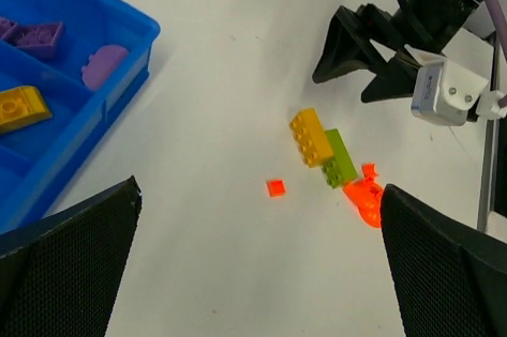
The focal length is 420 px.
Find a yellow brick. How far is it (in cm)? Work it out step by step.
Position in the image: (8, 108)
Opposite edges: (2, 91), (15, 130)
Apparent size = √((15 − 2)² + (130 − 91)²) = 41 px
Physical size ≈ 3.9 cm
Depth = focal length × physical size / apparent size = 420 × 3.9 / 41 = 40.0 cm
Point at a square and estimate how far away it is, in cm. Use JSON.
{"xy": [273, 187], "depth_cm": 46.6}
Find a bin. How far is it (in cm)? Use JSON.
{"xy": [105, 125], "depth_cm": 42.1}
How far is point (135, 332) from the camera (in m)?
0.364
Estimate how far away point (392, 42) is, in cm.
37.9
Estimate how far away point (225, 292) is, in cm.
40.5
